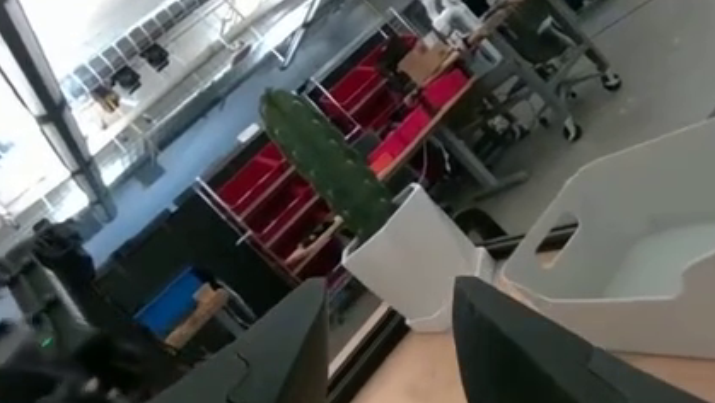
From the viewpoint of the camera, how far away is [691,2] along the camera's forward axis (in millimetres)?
3986

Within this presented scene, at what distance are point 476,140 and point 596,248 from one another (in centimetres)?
411.5

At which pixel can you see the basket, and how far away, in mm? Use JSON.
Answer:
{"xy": [710, 263], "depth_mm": 264}

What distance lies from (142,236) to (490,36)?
9.150ft

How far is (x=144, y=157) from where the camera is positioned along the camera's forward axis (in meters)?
4.423

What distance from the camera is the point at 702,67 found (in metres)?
2.983

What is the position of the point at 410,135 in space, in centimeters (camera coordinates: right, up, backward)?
(33.3, 41.9, -356.0)

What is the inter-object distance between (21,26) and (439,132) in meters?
2.565

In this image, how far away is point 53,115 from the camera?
8.935ft

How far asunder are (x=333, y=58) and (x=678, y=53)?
102.44 inches

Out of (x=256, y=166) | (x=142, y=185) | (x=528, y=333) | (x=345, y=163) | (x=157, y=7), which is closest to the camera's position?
(x=528, y=333)

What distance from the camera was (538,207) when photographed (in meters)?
3.104

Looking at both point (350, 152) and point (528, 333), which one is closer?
point (528, 333)

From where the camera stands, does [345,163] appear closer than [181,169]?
Yes

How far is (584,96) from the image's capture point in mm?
4126

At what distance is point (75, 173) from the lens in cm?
362.1

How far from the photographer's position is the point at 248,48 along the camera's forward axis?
15.000ft

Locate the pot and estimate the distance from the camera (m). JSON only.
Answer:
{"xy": [410, 263], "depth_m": 0.606}

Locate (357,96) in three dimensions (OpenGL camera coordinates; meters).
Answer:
(-0.005, 0.762, -4.037)
